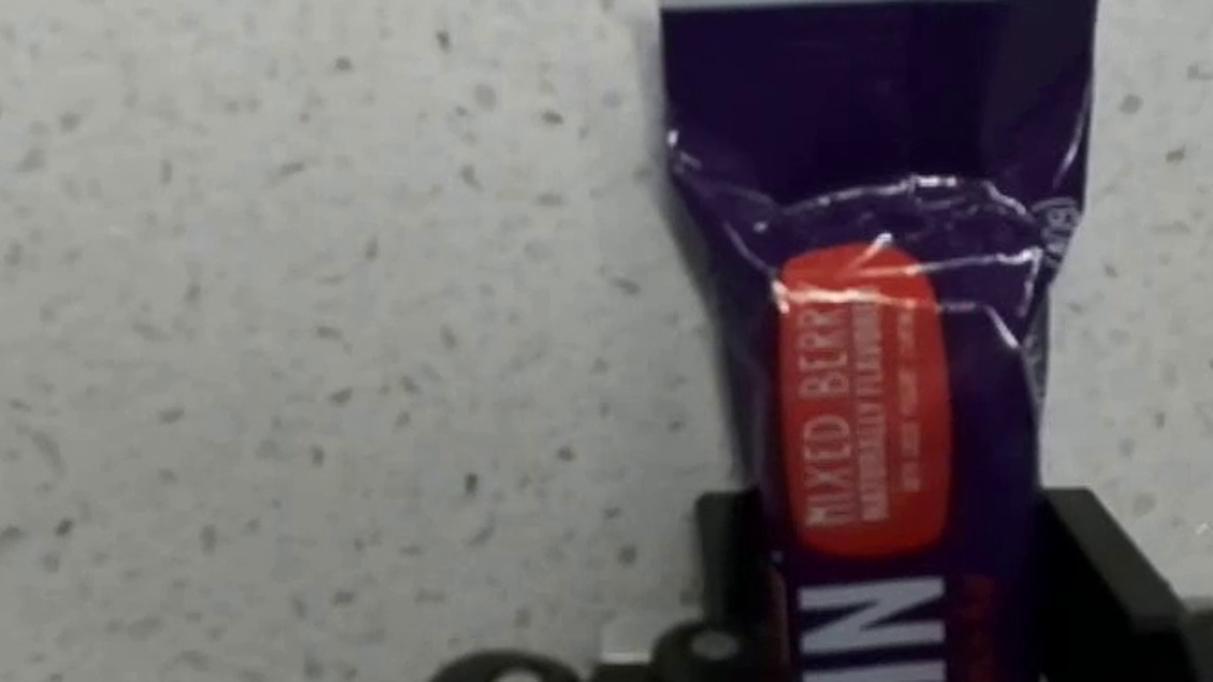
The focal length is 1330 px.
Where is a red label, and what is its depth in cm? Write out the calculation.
Location: (867, 391)
Edge pixels: (852, 244), (874, 555)
Size in pixels = sqrt((874 - 852)**2 + (555 - 244)**2) = 312 px
Real size ~ 3.6 cm
Distance from the camera = focal length * real size / size in pixels = 1330 * 3.6 / 312 = 15.3 cm
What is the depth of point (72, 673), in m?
0.170
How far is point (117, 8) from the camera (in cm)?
15.6
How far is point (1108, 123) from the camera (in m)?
0.164
